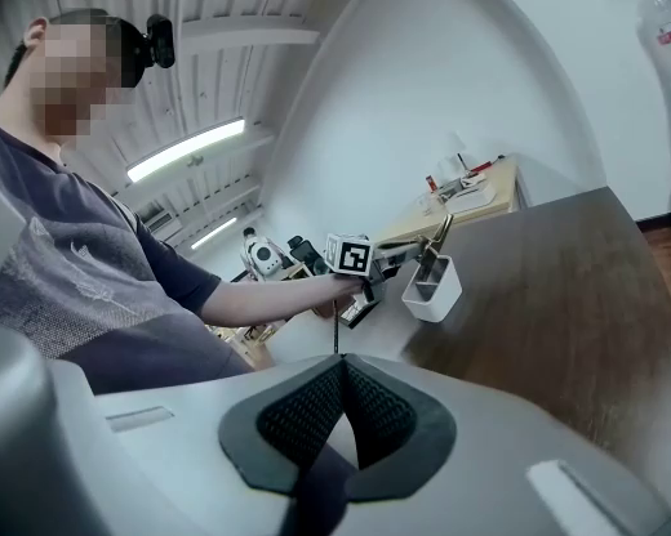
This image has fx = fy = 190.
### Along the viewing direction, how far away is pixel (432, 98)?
3.8 feet from the camera.

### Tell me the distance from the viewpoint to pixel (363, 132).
5.7 feet from the camera.

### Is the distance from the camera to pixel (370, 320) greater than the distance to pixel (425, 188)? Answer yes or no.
No

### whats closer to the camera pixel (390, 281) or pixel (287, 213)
Pixel (390, 281) is nearer.

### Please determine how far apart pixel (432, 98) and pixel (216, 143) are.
Approximately 8.6 feet.

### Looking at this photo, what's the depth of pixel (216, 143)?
7.1 feet.

